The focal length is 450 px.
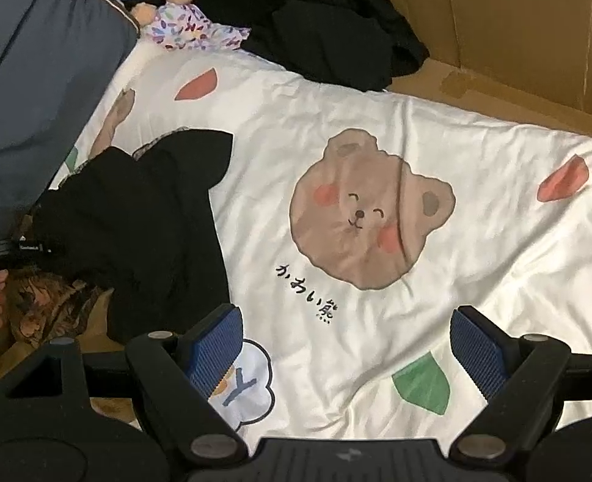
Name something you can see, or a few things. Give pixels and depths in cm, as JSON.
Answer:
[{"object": "cream bear-print quilt", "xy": [478, 183], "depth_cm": 51.2}, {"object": "brown cardboard wall", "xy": [569, 31], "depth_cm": 43.6}]

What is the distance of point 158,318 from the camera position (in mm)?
527

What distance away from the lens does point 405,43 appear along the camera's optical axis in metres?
0.649

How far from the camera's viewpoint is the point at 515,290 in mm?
431

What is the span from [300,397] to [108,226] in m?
0.345

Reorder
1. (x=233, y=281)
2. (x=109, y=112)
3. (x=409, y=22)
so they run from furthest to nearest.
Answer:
(x=109, y=112) → (x=409, y=22) → (x=233, y=281)

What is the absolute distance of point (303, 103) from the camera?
677 millimetres

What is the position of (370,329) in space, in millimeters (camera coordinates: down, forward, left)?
(95, 473, -77)

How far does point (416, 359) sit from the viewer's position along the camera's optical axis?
0.437 meters

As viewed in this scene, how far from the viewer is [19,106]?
26.33 inches

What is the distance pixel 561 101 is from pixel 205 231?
0.523 m

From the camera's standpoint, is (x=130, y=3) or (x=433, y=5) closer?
(x=433, y=5)

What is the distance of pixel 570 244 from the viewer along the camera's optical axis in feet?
1.408

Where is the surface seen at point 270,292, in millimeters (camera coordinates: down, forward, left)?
(60, 539, 31)

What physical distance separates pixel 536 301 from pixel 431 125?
0.275 m

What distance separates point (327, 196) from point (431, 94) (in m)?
0.236

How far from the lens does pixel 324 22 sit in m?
0.644

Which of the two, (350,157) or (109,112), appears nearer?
(350,157)
